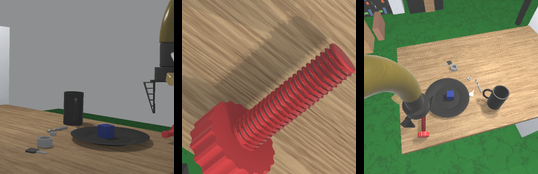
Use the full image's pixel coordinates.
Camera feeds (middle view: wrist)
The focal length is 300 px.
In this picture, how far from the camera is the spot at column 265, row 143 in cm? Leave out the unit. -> 19.0
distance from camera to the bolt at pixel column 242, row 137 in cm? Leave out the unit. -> 17.1
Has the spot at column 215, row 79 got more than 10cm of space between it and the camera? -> Yes
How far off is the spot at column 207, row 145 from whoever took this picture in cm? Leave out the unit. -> 16.3
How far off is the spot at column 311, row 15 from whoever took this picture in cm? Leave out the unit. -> 16.6
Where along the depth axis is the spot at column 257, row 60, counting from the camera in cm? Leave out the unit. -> 18.4
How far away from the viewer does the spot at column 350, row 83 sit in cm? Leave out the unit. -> 18.0
